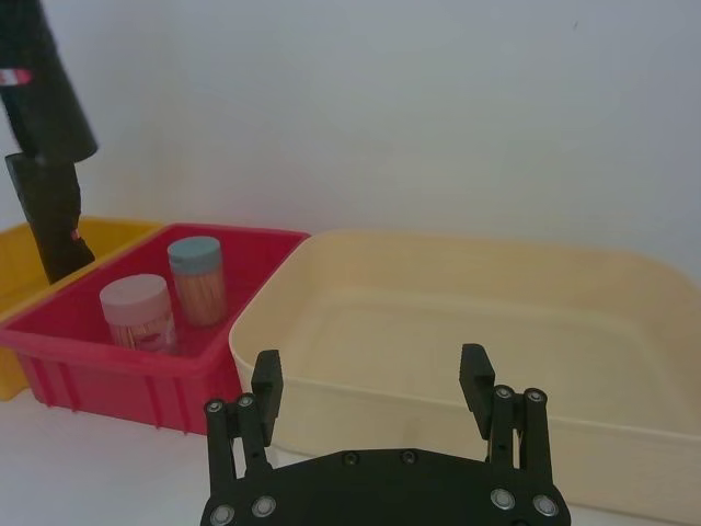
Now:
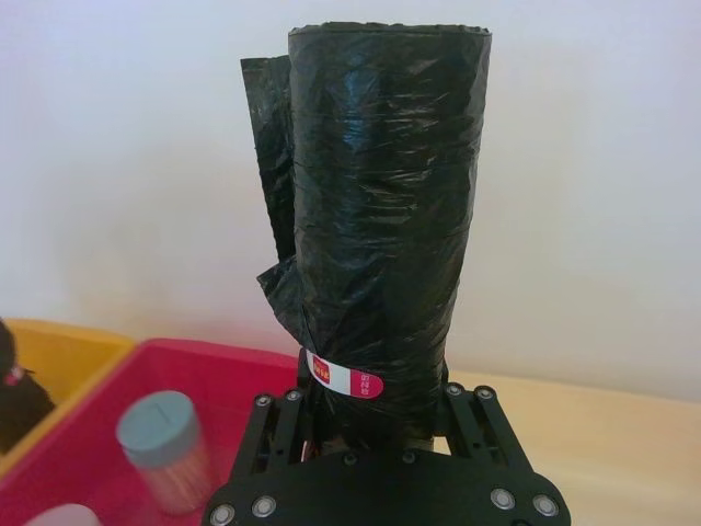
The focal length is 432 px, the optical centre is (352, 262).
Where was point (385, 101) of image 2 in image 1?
moved
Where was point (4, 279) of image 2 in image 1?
hidden
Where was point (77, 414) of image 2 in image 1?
[129, 251]
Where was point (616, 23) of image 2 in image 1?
out of view
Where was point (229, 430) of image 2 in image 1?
[235, 286]
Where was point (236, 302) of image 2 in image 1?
[238, 208]
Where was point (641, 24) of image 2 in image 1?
out of view
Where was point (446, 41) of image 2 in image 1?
out of view
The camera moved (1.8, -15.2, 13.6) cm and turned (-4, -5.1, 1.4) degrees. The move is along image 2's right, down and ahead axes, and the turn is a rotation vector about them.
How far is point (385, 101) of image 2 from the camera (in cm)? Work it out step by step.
Match in image 1: it moved, so can't triangulate
Depth by eye ≈ 8.0 cm
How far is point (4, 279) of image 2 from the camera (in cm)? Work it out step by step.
Match in image 1: hidden, so can't triangulate
Depth by eye ≈ 52.3 cm
